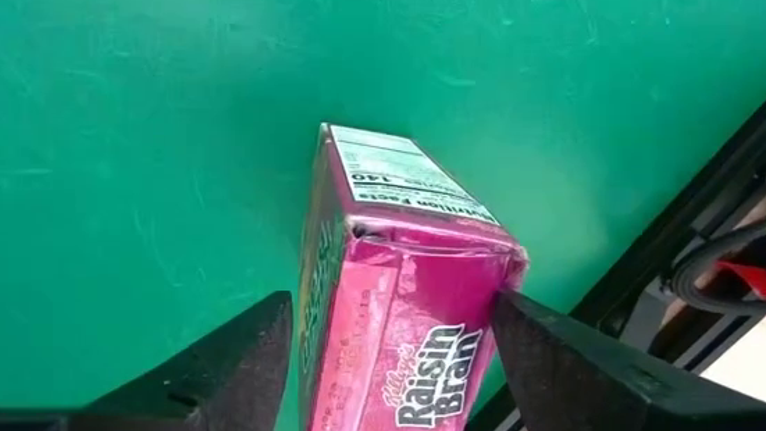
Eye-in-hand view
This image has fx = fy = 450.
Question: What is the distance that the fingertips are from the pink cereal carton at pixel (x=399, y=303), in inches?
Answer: 0.4in

